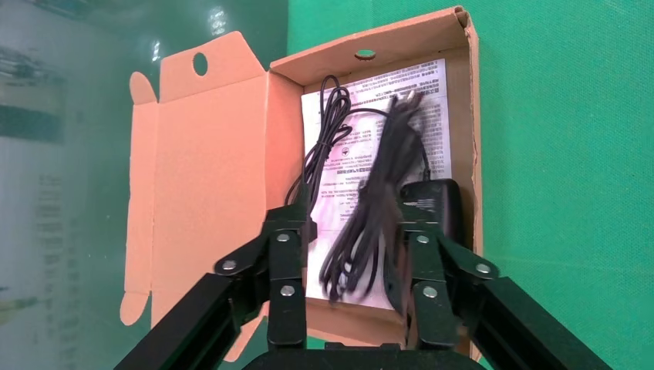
what is distance between the printed sheet @ [431, 105] and the point at [442, 67]
(in millimeters) No need to be exact. Just the number.
28
What is the depth value of the box @ [374, 42]? (in millimeters) No need to be exact. Just the number.
241
